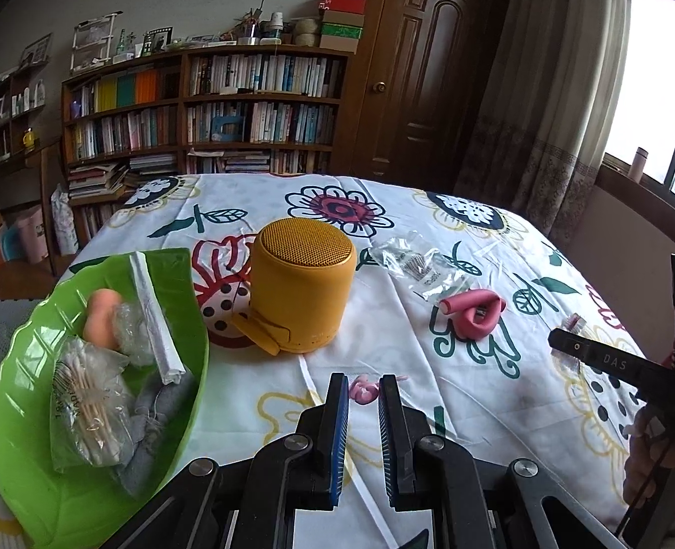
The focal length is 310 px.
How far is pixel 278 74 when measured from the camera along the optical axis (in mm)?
1275

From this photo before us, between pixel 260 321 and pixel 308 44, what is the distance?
5.121 ft

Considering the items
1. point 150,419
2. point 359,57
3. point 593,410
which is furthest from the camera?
point 359,57

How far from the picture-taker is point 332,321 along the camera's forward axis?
215 mm

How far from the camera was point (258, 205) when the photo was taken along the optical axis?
0.414 meters

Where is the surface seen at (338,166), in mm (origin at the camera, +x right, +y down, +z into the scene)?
(-2, -591, 1624)

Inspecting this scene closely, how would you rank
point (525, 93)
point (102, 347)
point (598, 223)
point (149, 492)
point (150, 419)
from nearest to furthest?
point (149, 492) → point (150, 419) → point (102, 347) → point (598, 223) → point (525, 93)

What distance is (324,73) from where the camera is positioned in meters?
1.304

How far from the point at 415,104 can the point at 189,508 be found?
6.374 ft

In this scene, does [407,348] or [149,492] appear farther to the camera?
[407,348]

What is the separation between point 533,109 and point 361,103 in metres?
0.928

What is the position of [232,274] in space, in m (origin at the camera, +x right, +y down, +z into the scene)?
(-0.102, -0.001, 0.287)

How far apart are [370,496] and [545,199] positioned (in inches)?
57.90

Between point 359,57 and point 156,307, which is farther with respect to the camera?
point 359,57

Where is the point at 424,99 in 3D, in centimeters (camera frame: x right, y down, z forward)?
(48.9, -105.9, 157.7)

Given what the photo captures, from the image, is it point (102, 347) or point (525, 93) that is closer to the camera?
point (102, 347)

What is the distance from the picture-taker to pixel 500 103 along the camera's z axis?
1.322m

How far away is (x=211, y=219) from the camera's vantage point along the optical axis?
1.219ft

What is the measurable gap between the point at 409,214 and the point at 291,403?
13.81 inches

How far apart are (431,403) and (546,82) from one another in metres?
1.686

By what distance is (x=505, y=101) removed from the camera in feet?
4.244

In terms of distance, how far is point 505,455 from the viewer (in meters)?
0.169

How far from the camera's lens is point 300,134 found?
1476mm
